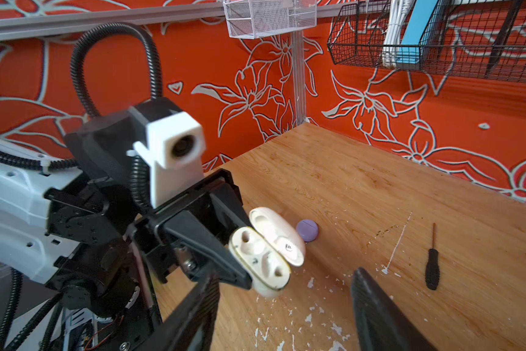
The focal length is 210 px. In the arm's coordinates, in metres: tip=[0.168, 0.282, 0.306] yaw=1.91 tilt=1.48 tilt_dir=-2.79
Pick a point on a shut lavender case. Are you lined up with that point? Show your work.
Shut lavender case: pixel (307, 229)
Where the gripper would land, going straight down: below the picture
Gap right in the picture ~ 0.016 m
Gap up in the picture ~ 0.254 m
Picture right, in the arm's axes = (cos(yaw), sin(yaw)) = (cos(1.91), sin(1.91)) = (-0.333, 0.943)
Picture up, in the arm's axes = (-sin(yaw), cos(yaw)) = (-0.943, -0.333)
Move = gap right * picture right + gap up * picture up = 0.016 * (-0.333, 0.943) + 0.254 * (-0.943, -0.333) = (-0.245, -0.069) m
Goal = tip + move = (0.168, 0.282) + (-0.245, -0.069) = (-0.077, 0.213) m
Distance to move = sqrt((-0.245)**2 + (-0.069)**2) = 0.255 m
Lined up (within 0.02 m)? 0.255 >= 0.02, so no
